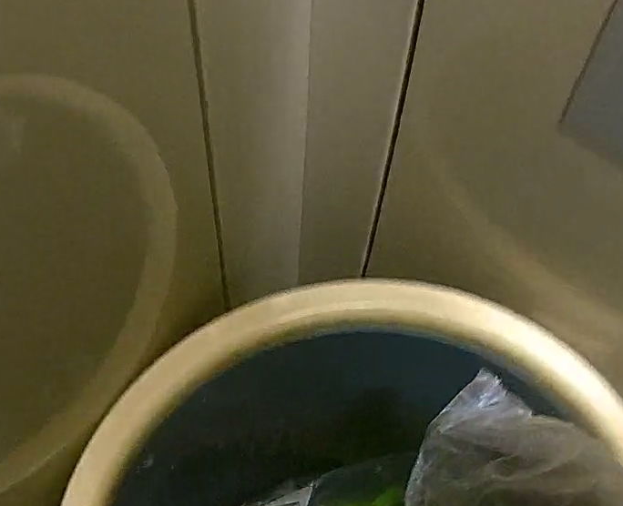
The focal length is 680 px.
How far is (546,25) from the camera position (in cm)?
21.8

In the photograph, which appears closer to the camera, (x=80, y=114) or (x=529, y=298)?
(x=80, y=114)

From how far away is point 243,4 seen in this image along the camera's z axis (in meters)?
0.228

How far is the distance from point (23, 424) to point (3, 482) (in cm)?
2.8

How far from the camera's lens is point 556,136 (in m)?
0.250

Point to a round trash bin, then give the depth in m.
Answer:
[166,380], 0.294 m

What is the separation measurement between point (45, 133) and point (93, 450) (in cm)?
15.7

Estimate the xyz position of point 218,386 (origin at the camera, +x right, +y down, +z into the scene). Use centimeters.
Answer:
(-4.3, 6.2, 31.0)

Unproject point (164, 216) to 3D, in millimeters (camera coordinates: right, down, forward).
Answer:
(-56, -15, 257)

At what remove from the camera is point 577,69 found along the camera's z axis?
22.3 cm

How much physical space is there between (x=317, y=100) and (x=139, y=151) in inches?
4.69

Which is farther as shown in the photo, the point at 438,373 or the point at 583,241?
the point at 438,373

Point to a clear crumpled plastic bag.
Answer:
[521,499]

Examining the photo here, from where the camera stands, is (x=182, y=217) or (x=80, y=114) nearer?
(x=80, y=114)

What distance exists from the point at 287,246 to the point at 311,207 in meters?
0.031

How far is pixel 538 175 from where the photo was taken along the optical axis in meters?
0.271

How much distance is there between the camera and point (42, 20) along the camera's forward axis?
0.150 meters

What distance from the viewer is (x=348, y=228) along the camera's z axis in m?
0.378

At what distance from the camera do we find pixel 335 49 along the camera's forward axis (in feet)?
0.933
